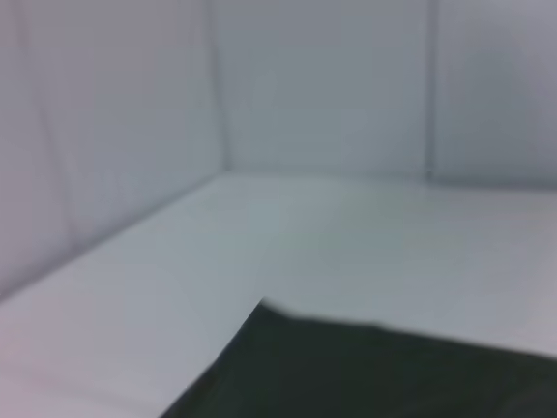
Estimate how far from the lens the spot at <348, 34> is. Somewhere near 92.9 centimetres.
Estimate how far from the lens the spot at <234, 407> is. Somewhere near 51.0 centimetres.
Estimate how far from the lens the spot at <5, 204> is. Somewhere near 77.5 centimetres.
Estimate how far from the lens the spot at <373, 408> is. Somewhere near 48.2 centimetres.
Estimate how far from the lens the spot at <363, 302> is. Somewhere near 65.7 centimetres.
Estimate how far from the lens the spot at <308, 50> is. Somewhere near 96.9 centimetres.
